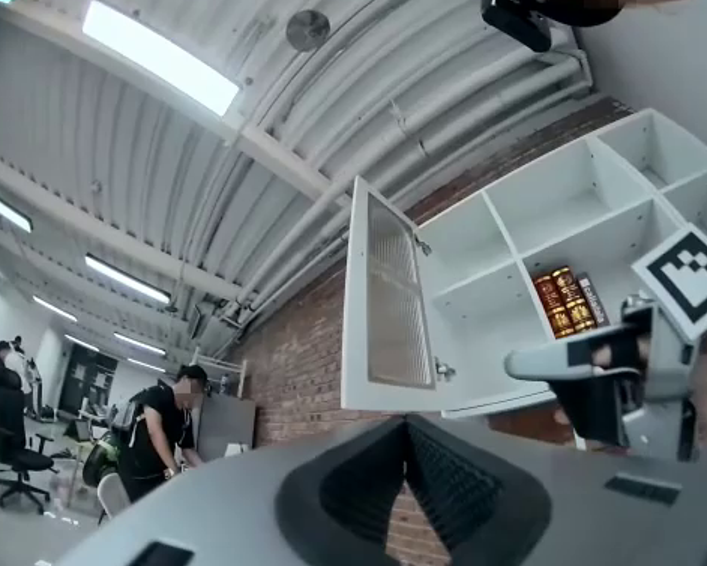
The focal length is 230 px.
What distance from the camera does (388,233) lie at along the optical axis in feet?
2.107

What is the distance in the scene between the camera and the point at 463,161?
1181mm

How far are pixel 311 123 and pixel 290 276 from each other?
4.258 feet

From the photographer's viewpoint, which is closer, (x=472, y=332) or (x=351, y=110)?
(x=472, y=332)

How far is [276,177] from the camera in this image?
1.789m

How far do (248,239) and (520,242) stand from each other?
95.04 inches

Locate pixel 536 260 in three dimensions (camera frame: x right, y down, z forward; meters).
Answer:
(0.461, -0.067, 0.460)

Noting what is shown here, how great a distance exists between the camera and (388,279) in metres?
0.537

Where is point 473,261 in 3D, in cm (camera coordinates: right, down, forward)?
(48.4, -9.3, 83.6)

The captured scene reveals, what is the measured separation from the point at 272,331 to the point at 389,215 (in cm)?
226.8

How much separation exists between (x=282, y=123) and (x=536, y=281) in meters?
1.777

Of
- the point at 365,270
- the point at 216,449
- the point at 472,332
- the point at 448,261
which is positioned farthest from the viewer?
the point at 216,449

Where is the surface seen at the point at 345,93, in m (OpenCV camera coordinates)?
(-0.098, -1.217, 1.261)

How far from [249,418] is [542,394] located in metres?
2.362

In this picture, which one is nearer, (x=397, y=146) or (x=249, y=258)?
(x=397, y=146)

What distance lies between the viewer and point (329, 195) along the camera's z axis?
4.746 ft

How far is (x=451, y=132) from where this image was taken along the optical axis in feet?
3.346

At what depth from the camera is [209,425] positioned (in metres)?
1.655

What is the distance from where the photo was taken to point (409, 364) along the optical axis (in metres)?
0.444

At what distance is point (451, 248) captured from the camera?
864 millimetres

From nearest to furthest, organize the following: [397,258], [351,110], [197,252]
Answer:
[397,258]
[351,110]
[197,252]

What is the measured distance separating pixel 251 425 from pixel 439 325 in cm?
215.2

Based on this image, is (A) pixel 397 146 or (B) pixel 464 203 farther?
(A) pixel 397 146
